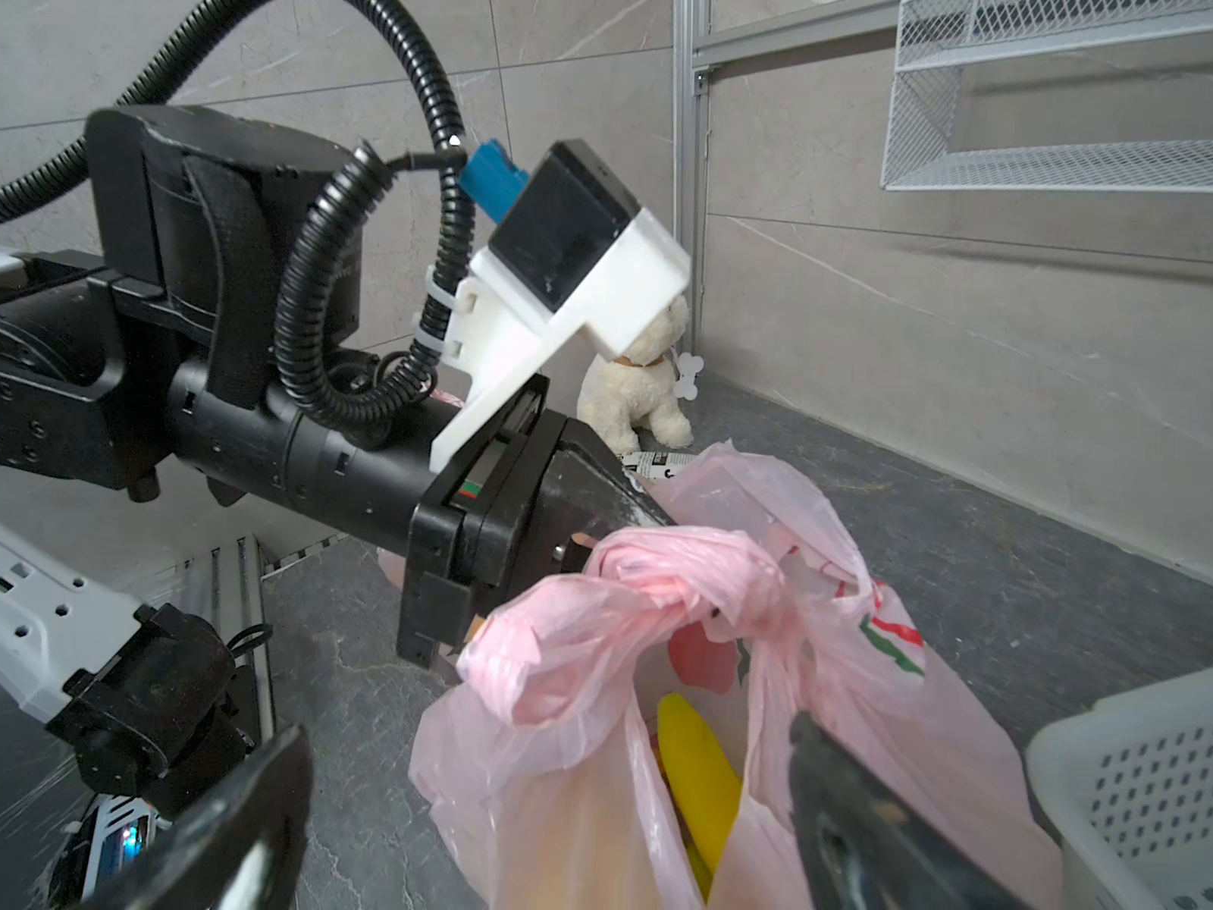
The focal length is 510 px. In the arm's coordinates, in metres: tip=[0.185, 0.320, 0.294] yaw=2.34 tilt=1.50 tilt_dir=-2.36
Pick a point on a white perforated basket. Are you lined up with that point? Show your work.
White perforated basket: pixel (1123, 801)
Spot straight below the gripper: below the image
Gap right in the image ≈ 0.264 m
Gap up in the image ≈ 0.088 m
Image right, in the arm's axes = (cos(yaw), sin(yaw)) = (cos(2.34), sin(2.34)) = (-0.696, 0.718)
Image up, in the arm's axes = (-sin(yaw), cos(yaw)) = (-0.718, -0.696)
Move = gap right · image right + gap up · image up = 0.264 · (-0.696, 0.718) + 0.088 · (-0.718, -0.696) = (-0.247, 0.128) m
Target = tip + move = (0.185, 0.320) + (-0.247, 0.128) = (-0.062, 0.448) m
Distance to move = √((-0.247)² + 0.128²) = 0.278 m
Lined up (within 0.02 m)? 0.278 ≥ 0.02, so no
